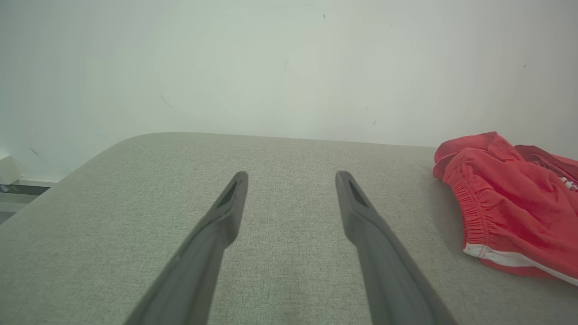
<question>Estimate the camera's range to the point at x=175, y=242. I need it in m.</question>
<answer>It's about 0.220m away.</answer>
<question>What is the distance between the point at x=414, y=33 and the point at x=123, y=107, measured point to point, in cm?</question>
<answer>That's roughly 80.7cm.</answer>
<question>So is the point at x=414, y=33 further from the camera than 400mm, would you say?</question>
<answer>yes</answer>
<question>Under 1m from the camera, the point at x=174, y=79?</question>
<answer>yes</answer>
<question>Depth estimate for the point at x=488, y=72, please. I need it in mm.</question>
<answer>It's roughly 577mm from the lens.</answer>
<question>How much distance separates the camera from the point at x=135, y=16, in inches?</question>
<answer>Estimated at 19.7in.</answer>
